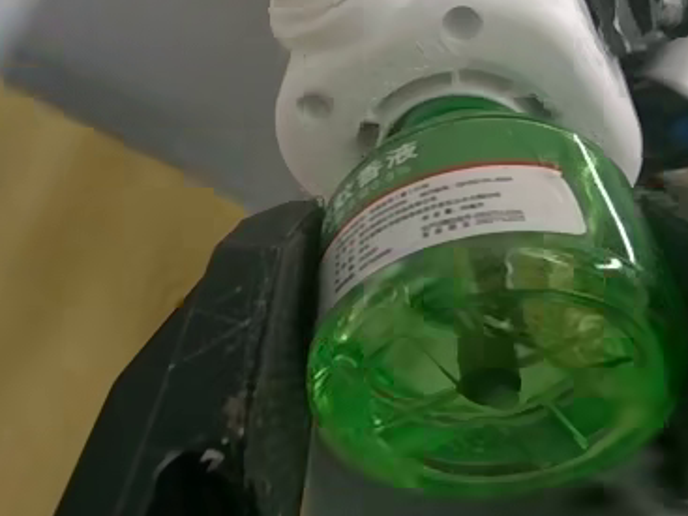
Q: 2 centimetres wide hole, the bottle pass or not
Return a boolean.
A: False
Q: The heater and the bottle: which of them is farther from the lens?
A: It's the heater.
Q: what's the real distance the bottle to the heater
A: Around 4.4 centimetres.
